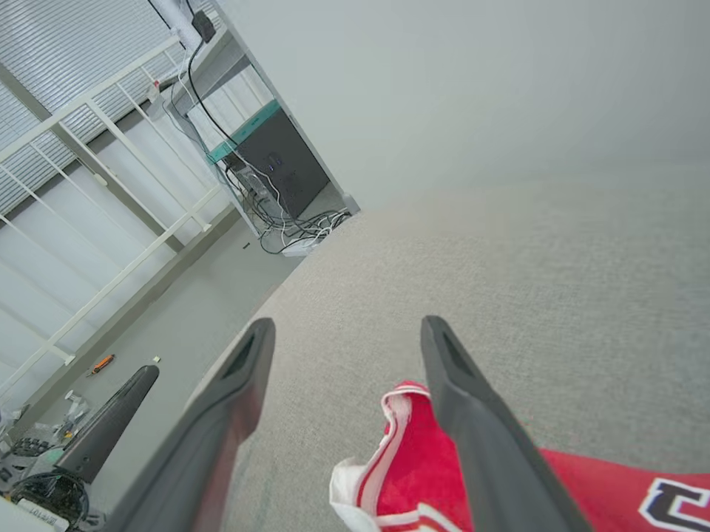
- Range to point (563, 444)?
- The depth is 206mm.
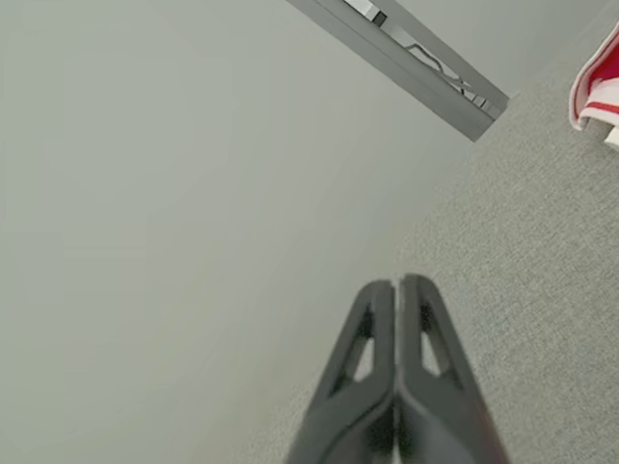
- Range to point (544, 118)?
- The depth is 345mm.
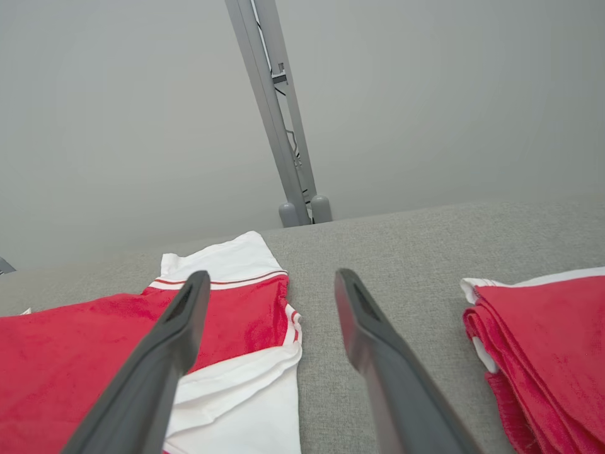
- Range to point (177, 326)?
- The depth is 76mm.
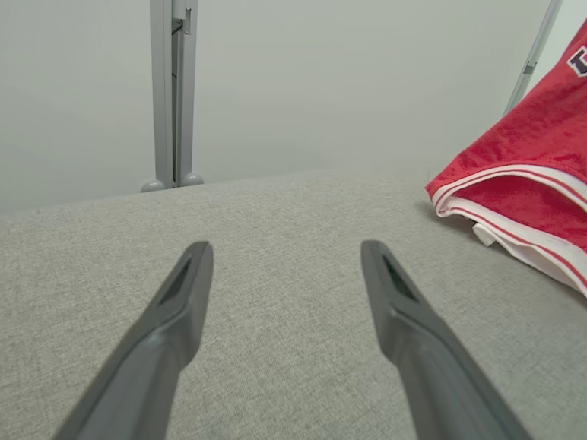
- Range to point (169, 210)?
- The depth is 316mm.
